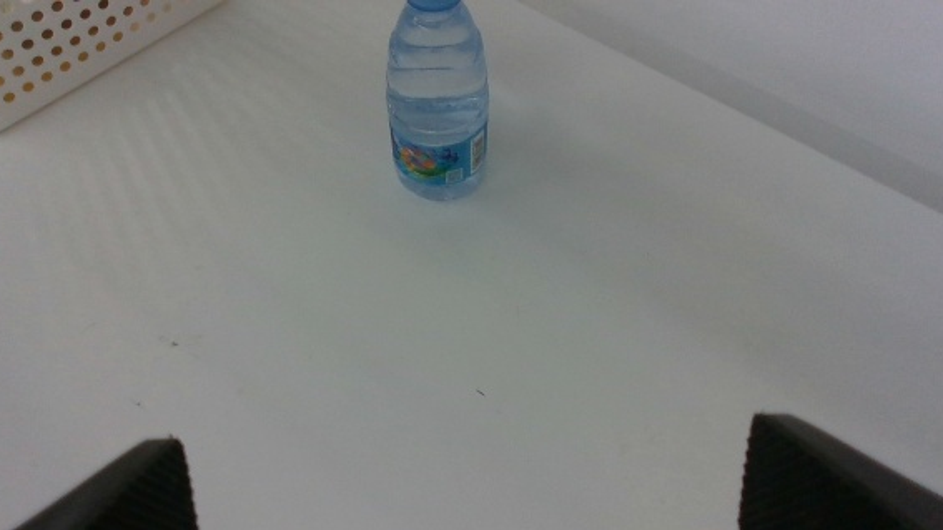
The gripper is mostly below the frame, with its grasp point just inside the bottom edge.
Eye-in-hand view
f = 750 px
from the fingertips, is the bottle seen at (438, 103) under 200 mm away no
